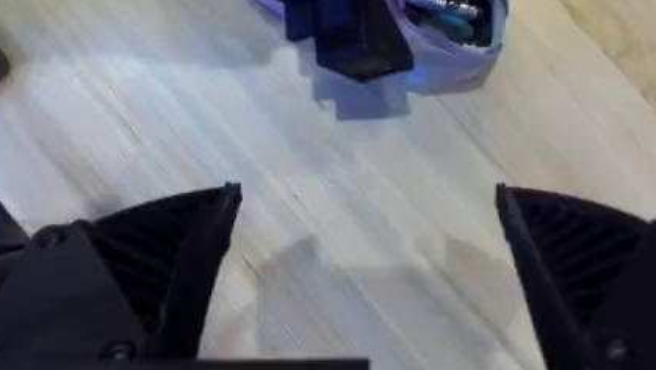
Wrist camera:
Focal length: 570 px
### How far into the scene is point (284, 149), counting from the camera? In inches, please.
18

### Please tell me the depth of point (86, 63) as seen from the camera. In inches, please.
18

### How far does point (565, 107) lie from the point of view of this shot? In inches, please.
18

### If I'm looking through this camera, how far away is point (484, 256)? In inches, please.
18

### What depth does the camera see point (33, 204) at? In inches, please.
18

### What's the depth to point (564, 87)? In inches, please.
18

